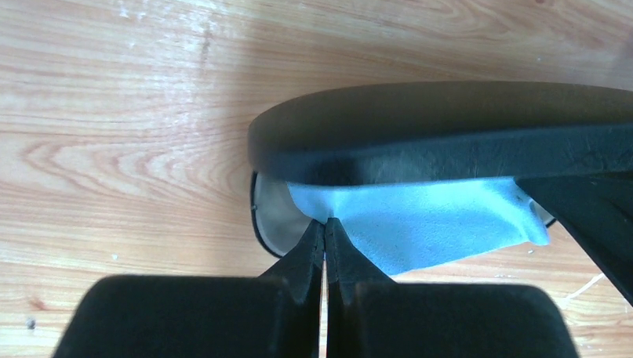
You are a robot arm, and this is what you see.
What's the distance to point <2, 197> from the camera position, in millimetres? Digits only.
140

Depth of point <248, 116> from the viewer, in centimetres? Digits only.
14.1

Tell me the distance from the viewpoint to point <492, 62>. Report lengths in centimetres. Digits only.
14.7

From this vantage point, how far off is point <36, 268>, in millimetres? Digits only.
157

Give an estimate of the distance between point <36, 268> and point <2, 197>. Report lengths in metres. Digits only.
0.038

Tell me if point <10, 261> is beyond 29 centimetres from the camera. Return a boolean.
false

